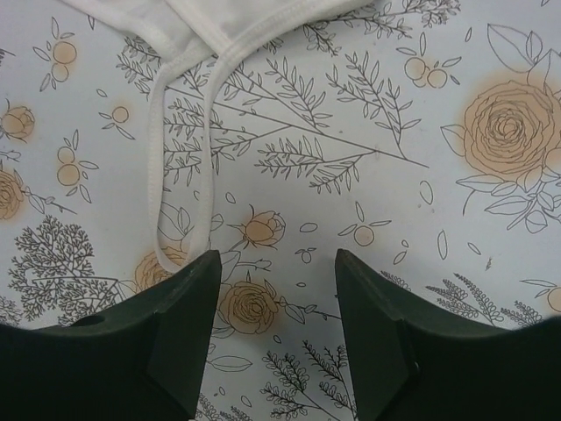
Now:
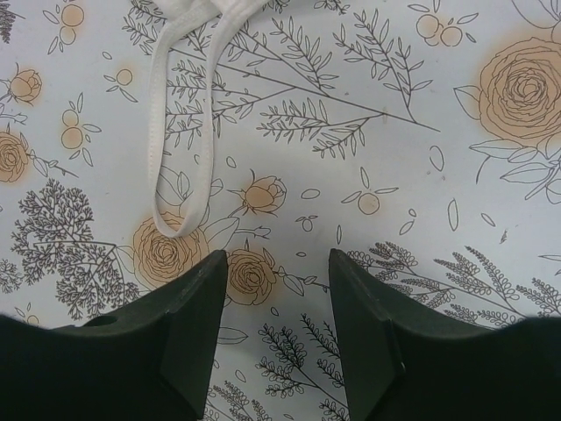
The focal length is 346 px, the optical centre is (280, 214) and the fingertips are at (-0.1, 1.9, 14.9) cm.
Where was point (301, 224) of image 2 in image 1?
[300, 257]
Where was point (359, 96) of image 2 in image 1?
[353, 134]
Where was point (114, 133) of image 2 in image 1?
[111, 170]
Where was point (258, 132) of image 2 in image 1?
[256, 169]
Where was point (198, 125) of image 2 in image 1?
[197, 162]
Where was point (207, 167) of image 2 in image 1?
[207, 202]
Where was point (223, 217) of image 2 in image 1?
[224, 250]
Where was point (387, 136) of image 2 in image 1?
[379, 172]
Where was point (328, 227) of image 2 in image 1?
[326, 259]
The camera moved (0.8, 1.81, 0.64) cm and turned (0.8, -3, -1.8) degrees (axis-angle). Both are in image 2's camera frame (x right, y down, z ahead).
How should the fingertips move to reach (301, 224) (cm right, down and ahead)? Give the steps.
Match in image 1: (300, 257)
Lens distortion: small
Corrected for the turn = (300, 257) rotated by (-0.8, 3, 1.8) degrees = (317, 263)
Parallax in y = 263 - 224 = 39 px
Pixels from centre = 263 - 214 = 49 px
Depth = (focal length · move down - pixels from centre · move ahead) / parallax = (346 · 1.81 - 49 · 0.64) / 39 = (626.26 - 31.36) / 39 = 594.9 / 39 = 15.3 cm
Right of the camera = (x - centre x) · depth / focal length = (301 - 280) · 15.3 / 346 = 0.9 cm
Down from the camera = (y - centre y) · depth / focal length = (224 - 214) · 15.3 / 346 = 0.4 cm
Offset = (right, down, depth) - fingertips = (0.9, 0.4, 15.3) - (-0.1, 1.9, 14.9) = (1.0, -1.5, 0.4) cm
Between the fingers? maybe
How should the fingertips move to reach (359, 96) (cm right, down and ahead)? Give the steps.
Match in image 1: (353, 134)
Lens distortion: small
Corrected for the turn = (353, 134) rotated by (-0.8, 3, 1.8) degrees = (374, 141)
Parallax in y = 141 - 96 = 45 px
Pixels from centre = 141 - 214 = -73 px
Depth = (focal length · move down - pixels from centre · move ahead) / parallax = (346 · 1.81 - (-73) · 0.64) / 45 = (626.26 - (-46.72)) / 45 = 672.98 / 45 = 15.0 cm
Right of the camera = (x - centre x) · depth / focal length = (359 - 280) · 15.0 / 346 = 3.4 cm
Down from the camera = (y - centre y) · depth / focal length = (96 - 214) · 15.0 / 346 = -5.1 cm
Offset = (right, down, depth) - fingertips = (3.4, -5.1, 15.0) - (-0.1, 1.9, 14.9) = (3.5, -7.0, 0.1) cm
Between the fingers? no
